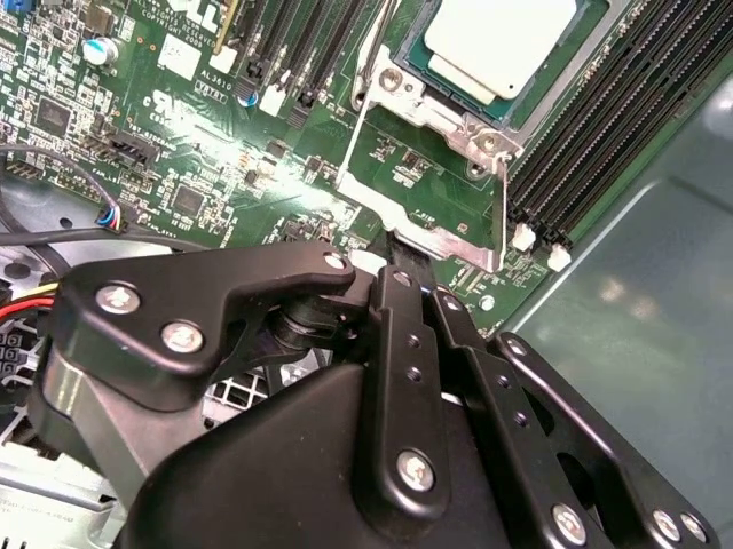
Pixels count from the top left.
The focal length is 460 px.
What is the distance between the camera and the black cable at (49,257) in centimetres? 18.7 cm
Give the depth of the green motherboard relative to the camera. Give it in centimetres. 17.3 cm
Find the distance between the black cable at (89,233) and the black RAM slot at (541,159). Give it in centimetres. 19.0 cm
